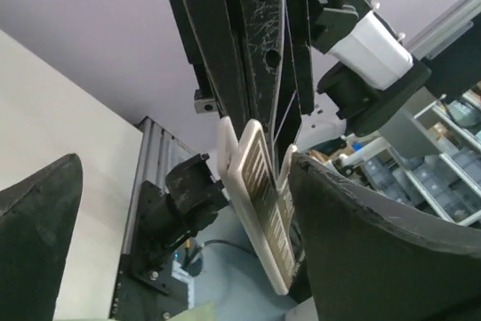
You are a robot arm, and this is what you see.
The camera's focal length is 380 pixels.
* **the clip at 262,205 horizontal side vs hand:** right
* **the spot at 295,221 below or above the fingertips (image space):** below
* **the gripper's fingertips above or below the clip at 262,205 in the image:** above
